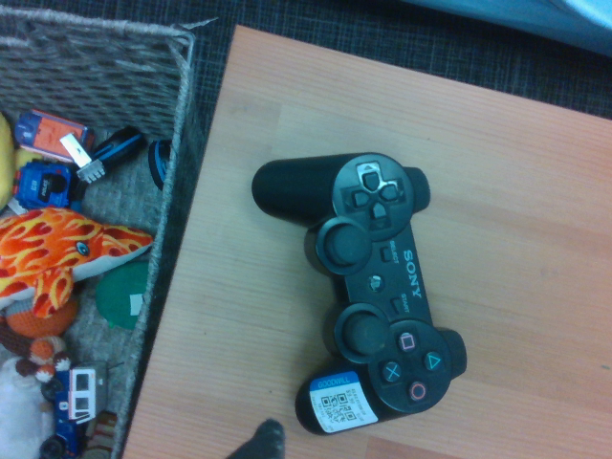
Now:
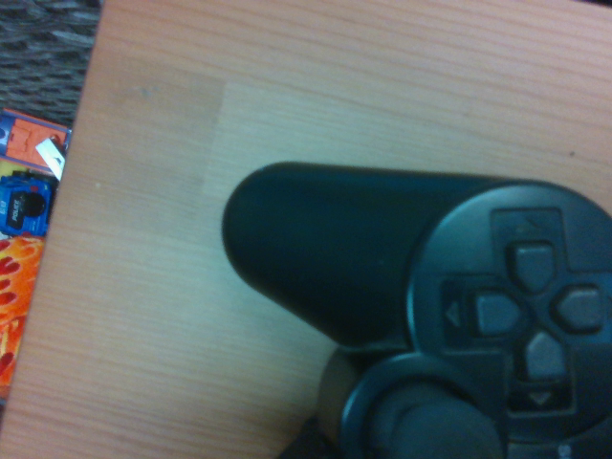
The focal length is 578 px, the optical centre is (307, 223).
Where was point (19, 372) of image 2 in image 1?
[189, 231]
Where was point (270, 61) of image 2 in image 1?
[301, 96]
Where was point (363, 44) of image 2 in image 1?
[342, 90]
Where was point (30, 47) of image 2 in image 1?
[92, 69]
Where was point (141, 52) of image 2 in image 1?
[243, 89]
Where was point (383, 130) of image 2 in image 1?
[351, 127]
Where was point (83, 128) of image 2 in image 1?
[216, 123]
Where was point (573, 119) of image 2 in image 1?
[429, 125]
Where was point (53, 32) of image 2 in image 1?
[117, 61]
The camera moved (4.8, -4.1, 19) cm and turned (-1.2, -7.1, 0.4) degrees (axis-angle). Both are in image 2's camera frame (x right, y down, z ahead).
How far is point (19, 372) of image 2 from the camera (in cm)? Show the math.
Match in image 1: (189, 231)
Lens distortion: small
With the camera's turn undone = (189, 231) rotated by (1.2, 7.1, -0.4) degrees = (262, 219)
Shift in x = 262 - 19 = 243 px
Pixels from centre = 262 - 307 = -45 px
Depth = (focal length * move right - pixels from centre * move ahead) / shift = (578 * 4.8 - (-45) * 19) / 243 = (2774.4 - (-855)) / 243 = 3629.4 / 243 = 14.9 cm
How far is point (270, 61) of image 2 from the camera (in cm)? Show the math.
Match in image 1: (301, 96)
Lens distortion: small
With the camera's turn undone = (301, 96) rotated by (1.2, 7.1, -0.4) degrees = (372, 82)
Shift in x = 372 - 270 = 102 px
Pixels from centre = 372 - 307 = 65 px
Depth = (focal length * move right - pixels from centre * move ahead) / shift = (578 * 4.8 - 65 * 19) / 102 = (2774.4 - 1235) / 102 = 1539.4 / 102 = 15.1 cm
